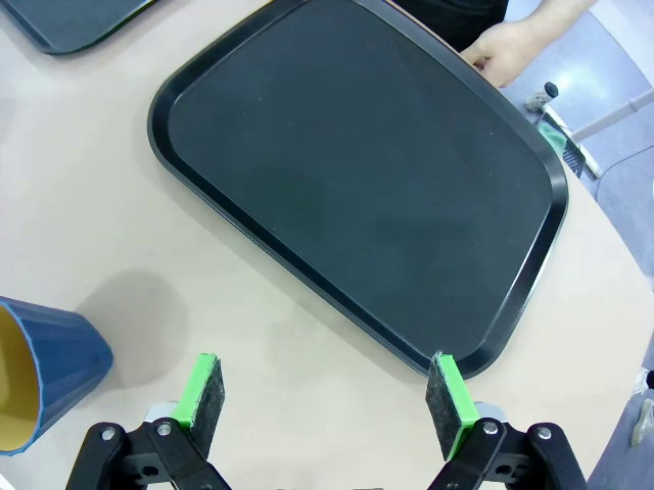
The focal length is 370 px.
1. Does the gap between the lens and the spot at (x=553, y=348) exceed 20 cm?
Yes
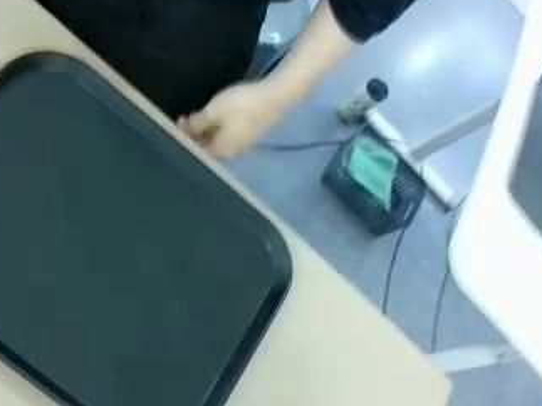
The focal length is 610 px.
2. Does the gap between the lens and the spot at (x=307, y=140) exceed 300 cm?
No
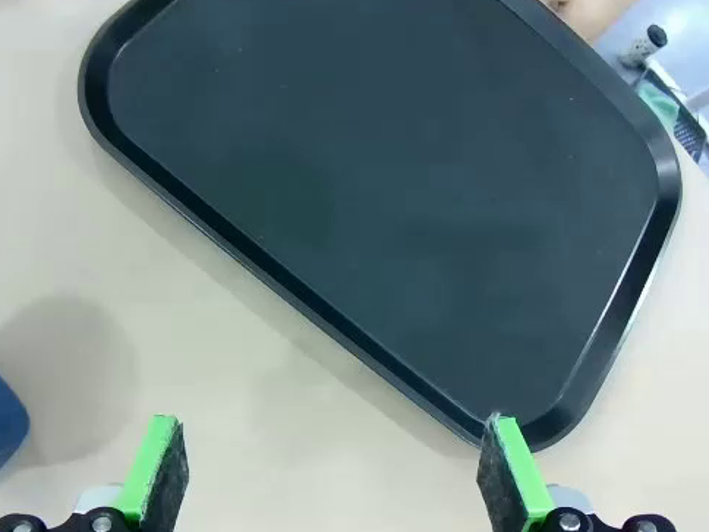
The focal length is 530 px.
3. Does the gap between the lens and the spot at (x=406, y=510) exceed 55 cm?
No
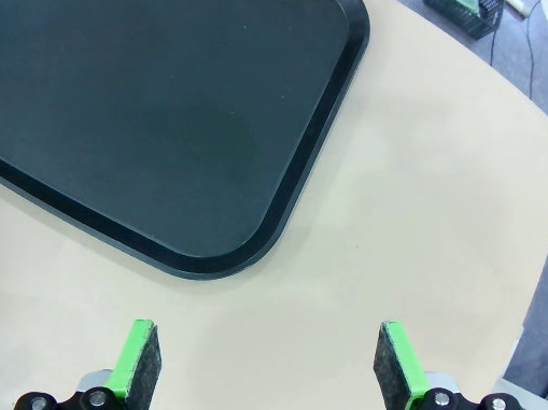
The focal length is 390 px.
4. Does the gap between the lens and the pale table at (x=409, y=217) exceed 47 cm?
No
